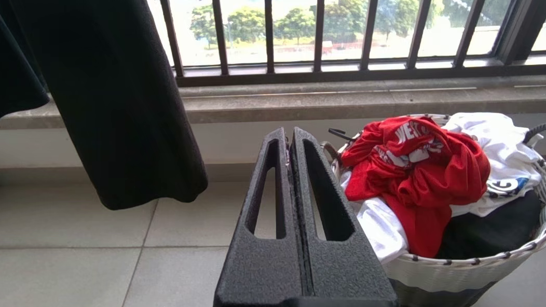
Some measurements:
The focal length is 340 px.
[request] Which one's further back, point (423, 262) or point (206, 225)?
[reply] point (206, 225)
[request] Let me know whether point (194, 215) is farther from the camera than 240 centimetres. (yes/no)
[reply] no
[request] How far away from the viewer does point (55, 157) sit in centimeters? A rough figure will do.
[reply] about 101 centimetres
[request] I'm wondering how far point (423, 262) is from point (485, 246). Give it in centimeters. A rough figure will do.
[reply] about 11 centimetres
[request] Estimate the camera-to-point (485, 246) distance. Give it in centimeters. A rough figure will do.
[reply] about 52 centimetres
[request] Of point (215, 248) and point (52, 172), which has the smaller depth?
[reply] point (215, 248)
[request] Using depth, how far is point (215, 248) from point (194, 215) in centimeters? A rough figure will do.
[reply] about 13 centimetres
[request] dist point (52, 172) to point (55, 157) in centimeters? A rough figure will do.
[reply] about 6 centimetres
